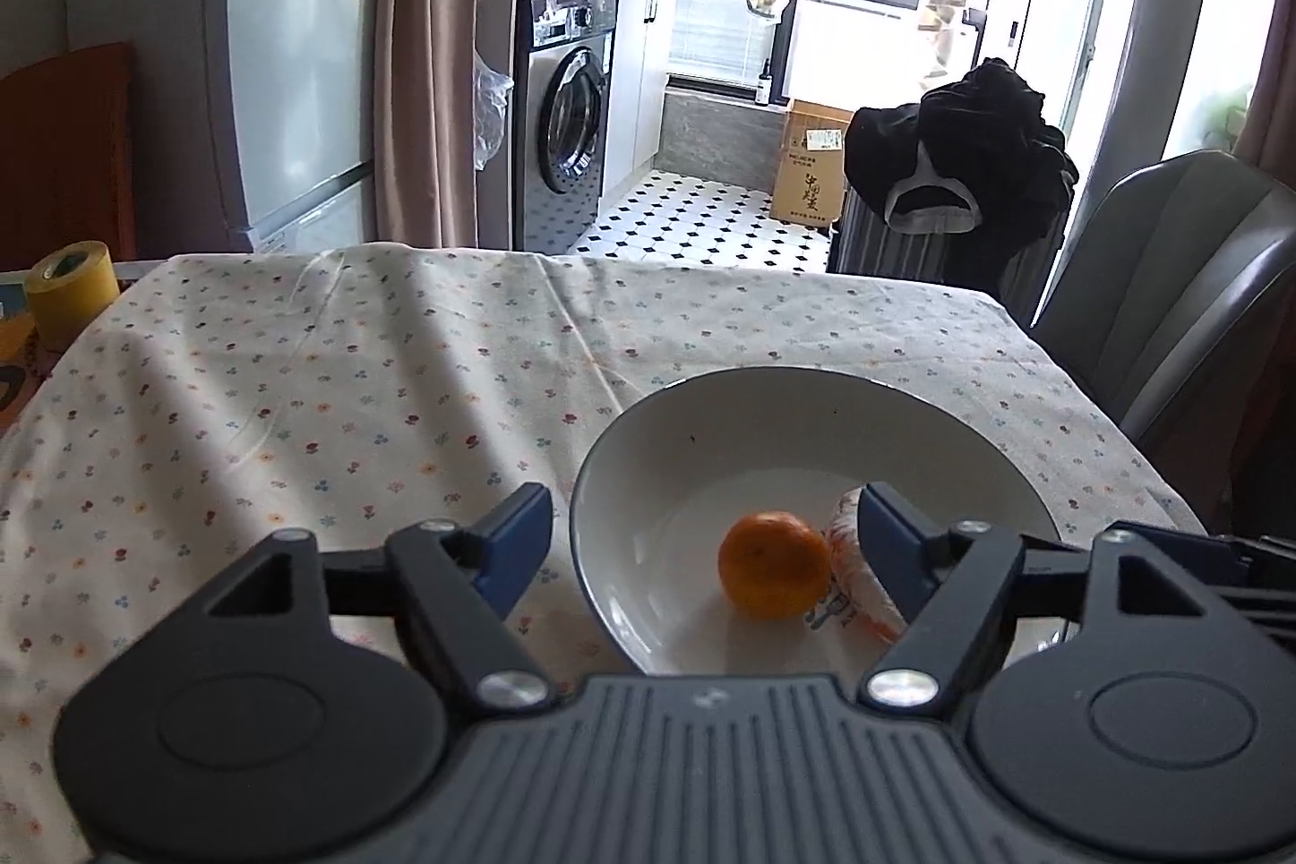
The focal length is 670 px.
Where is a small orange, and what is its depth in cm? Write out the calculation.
Position in the image: (773, 565)
Endpoints: (717, 565), (829, 565)
Size in pixels = 829 - 717 = 112 px
Real size ~ 4.1 cm
Distance = focal length * real size / size in pixels = 670 * 4.1 / 112 = 24.5 cm
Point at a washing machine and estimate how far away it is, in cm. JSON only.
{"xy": [564, 31], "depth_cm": 159.0}
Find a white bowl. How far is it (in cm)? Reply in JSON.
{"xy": [718, 448], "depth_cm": 30.5}
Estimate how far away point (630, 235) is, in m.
2.18
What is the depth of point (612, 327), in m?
0.41
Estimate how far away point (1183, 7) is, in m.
0.85
